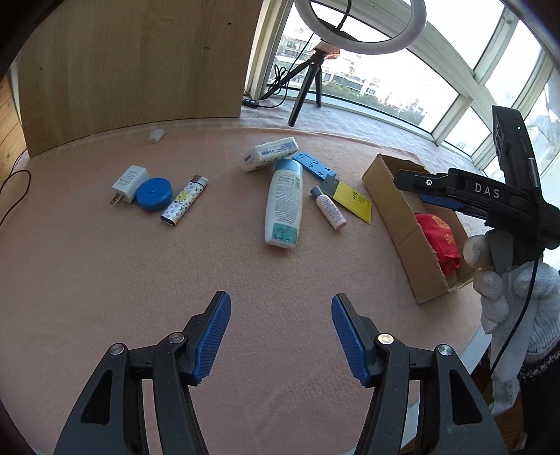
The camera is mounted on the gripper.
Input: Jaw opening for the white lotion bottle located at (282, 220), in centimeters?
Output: 4.5 cm
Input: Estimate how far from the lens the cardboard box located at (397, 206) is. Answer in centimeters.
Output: 29.4 cm
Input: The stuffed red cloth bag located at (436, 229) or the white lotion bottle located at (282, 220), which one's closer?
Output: the white lotion bottle
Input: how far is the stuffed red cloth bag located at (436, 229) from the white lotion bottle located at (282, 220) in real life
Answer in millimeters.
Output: 270 mm
